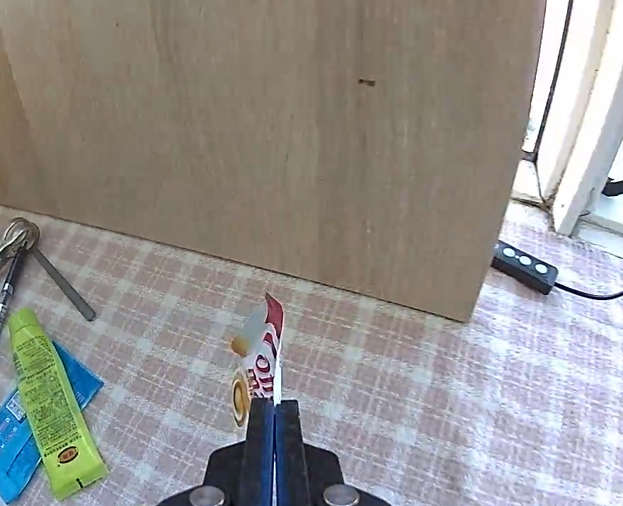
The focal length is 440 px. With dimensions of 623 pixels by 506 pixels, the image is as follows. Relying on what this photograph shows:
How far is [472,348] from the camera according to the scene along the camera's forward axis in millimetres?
271

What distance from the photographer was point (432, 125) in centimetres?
20.6

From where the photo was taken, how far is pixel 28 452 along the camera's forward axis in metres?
0.238

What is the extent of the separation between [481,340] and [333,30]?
8.29 inches

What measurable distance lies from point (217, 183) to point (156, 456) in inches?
7.22

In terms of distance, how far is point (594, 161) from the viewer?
0.259 metres

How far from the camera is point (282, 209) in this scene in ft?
0.911

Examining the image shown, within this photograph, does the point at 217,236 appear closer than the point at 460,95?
No

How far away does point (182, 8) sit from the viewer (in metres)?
0.208

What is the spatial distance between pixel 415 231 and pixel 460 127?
0.071m

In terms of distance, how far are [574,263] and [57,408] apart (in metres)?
0.404

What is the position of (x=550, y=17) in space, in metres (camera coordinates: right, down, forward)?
(0.174, -0.173, 0.246)

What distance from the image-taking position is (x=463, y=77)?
0.185 m

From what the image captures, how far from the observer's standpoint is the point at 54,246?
0.364 metres

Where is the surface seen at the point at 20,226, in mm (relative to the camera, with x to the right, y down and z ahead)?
(-278, -32, 353)

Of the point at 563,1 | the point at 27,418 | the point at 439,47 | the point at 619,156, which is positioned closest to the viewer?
the point at 439,47

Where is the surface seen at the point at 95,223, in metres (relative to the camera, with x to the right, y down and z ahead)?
(-0.197, -0.030, 0.366)

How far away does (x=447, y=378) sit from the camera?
10.21 inches

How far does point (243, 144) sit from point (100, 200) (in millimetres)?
165

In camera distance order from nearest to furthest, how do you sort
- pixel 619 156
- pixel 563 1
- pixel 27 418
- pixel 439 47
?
1. pixel 439 47
2. pixel 563 1
3. pixel 27 418
4. pixel 619 156

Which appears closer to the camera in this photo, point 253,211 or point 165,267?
point 253,211

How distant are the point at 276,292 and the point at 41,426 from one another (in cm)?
19.7

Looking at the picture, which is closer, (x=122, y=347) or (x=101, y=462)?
(x=101, y=462)
